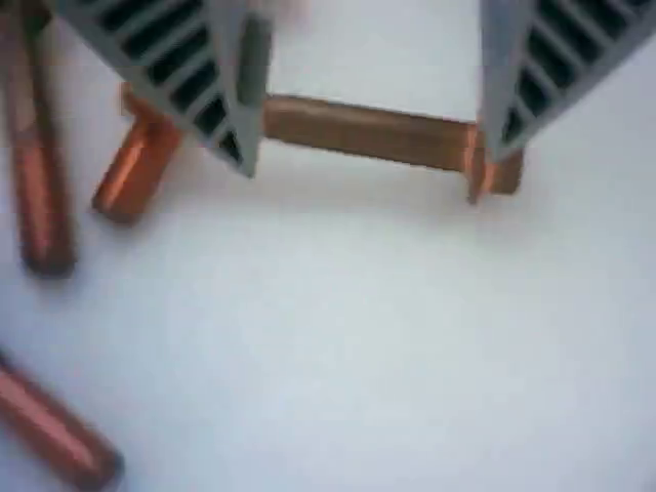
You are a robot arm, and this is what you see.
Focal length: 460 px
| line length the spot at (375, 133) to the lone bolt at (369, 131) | 0.2 centimeters. |
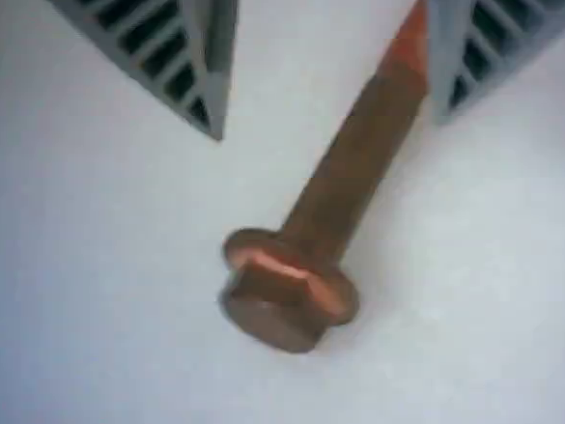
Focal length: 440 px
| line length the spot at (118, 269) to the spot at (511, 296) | 17.8 centimeters. |
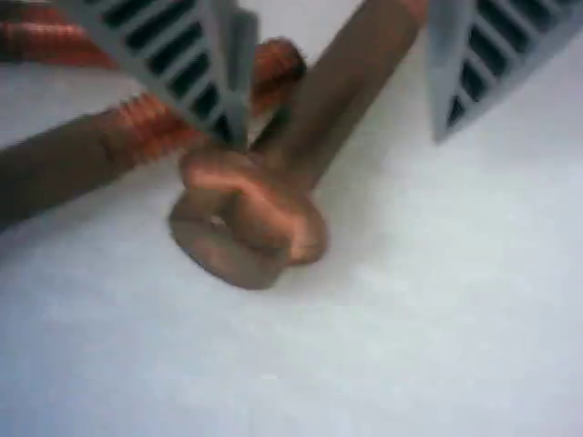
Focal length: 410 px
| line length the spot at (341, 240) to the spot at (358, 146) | 3.4 centimeters. |
